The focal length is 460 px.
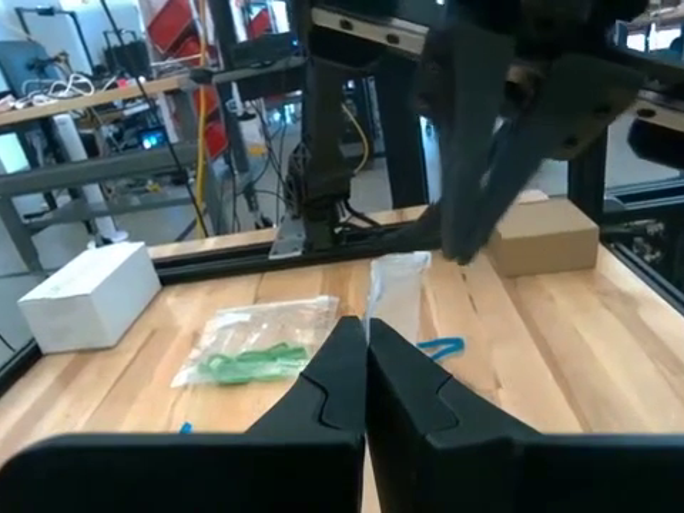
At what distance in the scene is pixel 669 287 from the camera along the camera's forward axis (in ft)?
1.614

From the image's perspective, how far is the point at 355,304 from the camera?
56.9 cm

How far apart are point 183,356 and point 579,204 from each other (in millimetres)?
546

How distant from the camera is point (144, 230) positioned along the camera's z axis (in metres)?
3.287

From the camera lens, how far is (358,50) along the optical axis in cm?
21.4

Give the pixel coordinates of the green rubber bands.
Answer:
(250, 365)

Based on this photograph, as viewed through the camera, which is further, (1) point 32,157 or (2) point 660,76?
(1) point 32,157

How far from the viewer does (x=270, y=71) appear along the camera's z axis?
0.954 meters

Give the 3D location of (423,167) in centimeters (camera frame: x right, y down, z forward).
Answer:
(18.0, -19.8, 103.6)

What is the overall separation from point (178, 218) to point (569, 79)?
11.443 feet

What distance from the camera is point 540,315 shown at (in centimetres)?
48.4

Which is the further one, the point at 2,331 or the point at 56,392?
the point at 2,331

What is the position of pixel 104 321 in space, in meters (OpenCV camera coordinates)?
(-0.293, 0.080, 0.555)

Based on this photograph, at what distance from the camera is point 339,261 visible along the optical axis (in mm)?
679

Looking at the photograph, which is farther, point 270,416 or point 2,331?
point 2,331

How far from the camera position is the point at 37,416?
1.536ft

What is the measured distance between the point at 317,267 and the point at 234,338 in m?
0.189

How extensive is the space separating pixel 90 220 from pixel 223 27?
255.4cm
